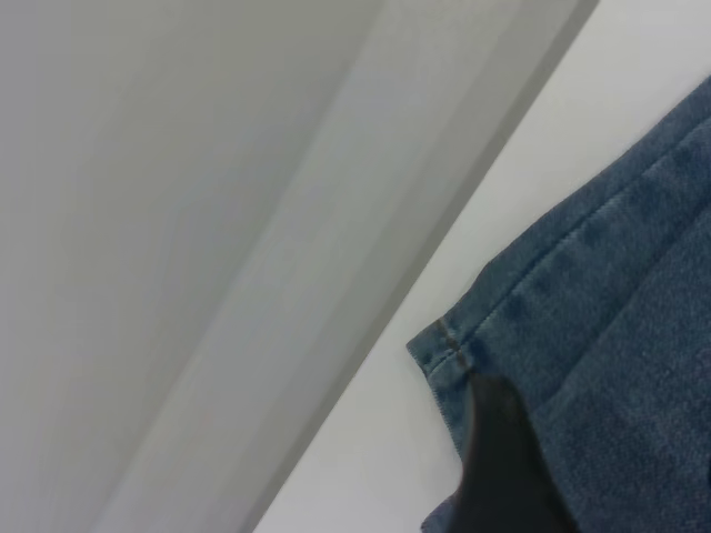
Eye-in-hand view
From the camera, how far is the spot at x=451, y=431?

23.7 centimeters

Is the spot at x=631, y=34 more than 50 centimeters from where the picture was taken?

no

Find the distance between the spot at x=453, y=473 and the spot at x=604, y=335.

7.0 centimeters

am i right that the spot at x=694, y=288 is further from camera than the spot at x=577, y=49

no

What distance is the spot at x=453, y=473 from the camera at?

23.6 centimeters

